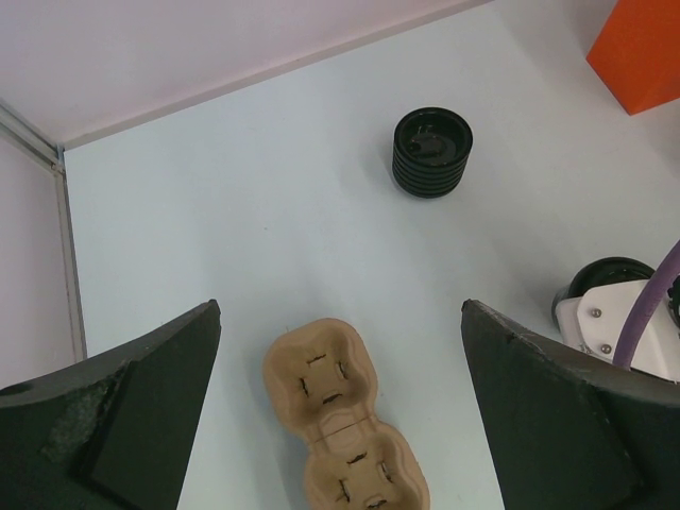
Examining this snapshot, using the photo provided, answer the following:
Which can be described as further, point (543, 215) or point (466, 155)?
point (543, 215)

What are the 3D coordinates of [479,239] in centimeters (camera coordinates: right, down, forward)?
(16.7, -2.3, 50.9)

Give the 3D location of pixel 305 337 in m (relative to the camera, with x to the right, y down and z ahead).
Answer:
(-0.039, 0.081, 0.424)

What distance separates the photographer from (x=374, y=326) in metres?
0.483

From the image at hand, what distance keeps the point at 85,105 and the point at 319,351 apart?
497mm

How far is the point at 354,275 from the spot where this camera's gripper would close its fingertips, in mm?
358

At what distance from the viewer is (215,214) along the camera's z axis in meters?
0.555

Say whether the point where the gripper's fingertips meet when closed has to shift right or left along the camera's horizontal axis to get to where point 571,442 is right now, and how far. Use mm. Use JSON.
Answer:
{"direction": "right", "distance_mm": 45}

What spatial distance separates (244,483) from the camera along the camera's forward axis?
0.436 m

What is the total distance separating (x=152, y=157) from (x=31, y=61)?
0.175 meters

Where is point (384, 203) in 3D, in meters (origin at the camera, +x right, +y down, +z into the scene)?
(0.052, -0.071, 0.538)

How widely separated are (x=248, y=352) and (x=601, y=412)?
45.3 cm

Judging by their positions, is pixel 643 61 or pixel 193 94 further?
pixel 193 94

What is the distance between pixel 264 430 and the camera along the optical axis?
45.3 centimetres

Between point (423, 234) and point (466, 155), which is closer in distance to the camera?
point (466, 155)

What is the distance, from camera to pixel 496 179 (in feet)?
1.759

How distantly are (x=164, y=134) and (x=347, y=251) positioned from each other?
1.099 feet

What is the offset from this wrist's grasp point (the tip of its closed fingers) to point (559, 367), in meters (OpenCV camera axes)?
(0.046, 0.005, -0.064)

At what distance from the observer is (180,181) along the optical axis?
1.898 feet

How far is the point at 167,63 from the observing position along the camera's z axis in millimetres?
583

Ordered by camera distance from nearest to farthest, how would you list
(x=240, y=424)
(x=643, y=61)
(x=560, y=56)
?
(x=240, y=424), (x=643, y=61), (x=560, y=56)

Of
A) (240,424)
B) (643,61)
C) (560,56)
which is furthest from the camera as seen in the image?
(560,56)

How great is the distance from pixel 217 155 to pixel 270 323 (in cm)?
25.9

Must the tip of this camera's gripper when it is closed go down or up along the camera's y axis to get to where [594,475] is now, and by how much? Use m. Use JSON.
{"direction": "down", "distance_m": 0.020}

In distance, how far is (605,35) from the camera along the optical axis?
54.5 cm

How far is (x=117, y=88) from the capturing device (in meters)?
0.590

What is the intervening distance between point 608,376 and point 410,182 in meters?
0.441
